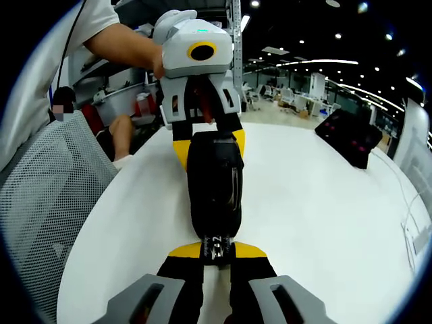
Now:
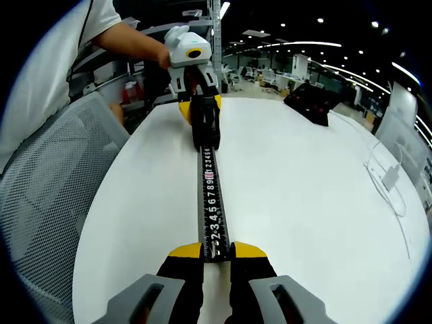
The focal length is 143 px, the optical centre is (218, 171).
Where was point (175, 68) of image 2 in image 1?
[172, 79]
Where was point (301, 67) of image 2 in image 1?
[318, 87]
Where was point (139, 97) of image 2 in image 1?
[151, 111]
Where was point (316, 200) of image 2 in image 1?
out of view
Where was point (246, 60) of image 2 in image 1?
[265, 78]
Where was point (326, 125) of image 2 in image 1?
[364, 167]
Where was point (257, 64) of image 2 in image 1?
[276, 83]
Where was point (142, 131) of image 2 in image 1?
[132, 168]
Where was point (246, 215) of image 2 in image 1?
out of view
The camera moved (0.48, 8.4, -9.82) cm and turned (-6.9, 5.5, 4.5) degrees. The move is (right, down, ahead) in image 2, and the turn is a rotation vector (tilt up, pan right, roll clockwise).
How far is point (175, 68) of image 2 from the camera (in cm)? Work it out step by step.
Match in image 1: (172, 79)
Lens distortion: too large to triangulate
Depth by eye ≈ 23.2 cm
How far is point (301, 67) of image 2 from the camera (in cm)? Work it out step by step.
Match in image 1: (318, 87)
Lens distortion: too large to triangulate
Depth by eye ≈ 351.8 cm
